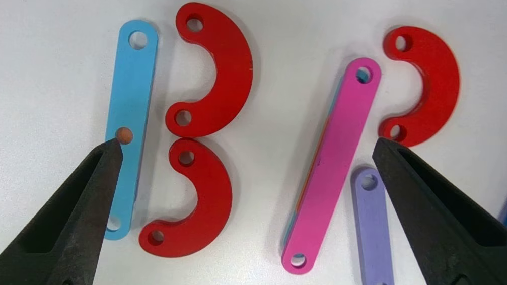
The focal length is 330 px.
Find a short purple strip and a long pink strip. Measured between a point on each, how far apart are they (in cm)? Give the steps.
Short purple strip: at (372, 232), depth ≈ 19.7 cm
Long pink strip: at (333, 167), depth ≈ 18.6 cm
Offset in the image plane ≈ 4.9 cm
Depth offset = 19.7 - 18.6 = 1.1 cm
Distance = √(offset in the image plane² + depth offset²) = √(4.9² + 1.1²) = 5.0 cm
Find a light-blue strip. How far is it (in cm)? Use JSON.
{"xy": [128, 129], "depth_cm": 17.8}
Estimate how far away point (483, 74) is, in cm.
19.3
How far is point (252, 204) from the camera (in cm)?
19.8
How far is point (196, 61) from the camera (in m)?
0.183
